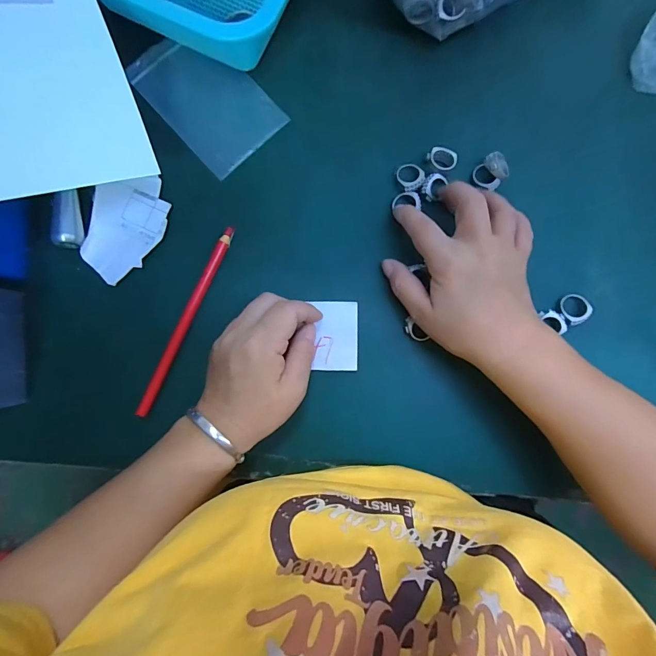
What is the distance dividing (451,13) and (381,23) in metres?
0.06

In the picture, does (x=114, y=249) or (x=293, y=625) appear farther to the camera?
(x=114, y=249)

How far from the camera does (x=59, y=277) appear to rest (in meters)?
0.30

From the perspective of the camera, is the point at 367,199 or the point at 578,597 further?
the point at 367,199

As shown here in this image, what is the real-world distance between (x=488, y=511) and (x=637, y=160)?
34.1 centimetres

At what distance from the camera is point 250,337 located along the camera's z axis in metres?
0.25

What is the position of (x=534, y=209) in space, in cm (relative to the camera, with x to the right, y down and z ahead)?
(17.8, -10.2, 32.4)

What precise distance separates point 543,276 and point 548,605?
0.798 feet

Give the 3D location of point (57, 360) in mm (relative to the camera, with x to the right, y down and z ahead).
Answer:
(-227, 27, 316)

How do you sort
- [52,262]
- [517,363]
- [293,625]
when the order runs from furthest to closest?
1. [52,262]
2. [517,363]
3. [293,625]

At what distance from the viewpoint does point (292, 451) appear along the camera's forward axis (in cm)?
30.5

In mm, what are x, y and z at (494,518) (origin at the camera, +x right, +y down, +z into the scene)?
(94, 107, 212)

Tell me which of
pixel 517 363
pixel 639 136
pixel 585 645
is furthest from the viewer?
pixel 639 136

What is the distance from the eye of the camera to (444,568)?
0.18 metres

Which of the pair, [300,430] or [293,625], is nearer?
[293,625]

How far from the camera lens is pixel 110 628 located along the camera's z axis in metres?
0.14

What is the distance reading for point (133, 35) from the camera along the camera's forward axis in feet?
1.03

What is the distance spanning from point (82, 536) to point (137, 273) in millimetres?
189

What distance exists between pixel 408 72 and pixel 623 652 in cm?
40.4

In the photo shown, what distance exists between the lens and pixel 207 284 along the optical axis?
306 millimetres

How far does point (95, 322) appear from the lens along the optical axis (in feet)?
1.03

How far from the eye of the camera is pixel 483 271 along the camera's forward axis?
264mm

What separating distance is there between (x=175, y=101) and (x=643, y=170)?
0.42m
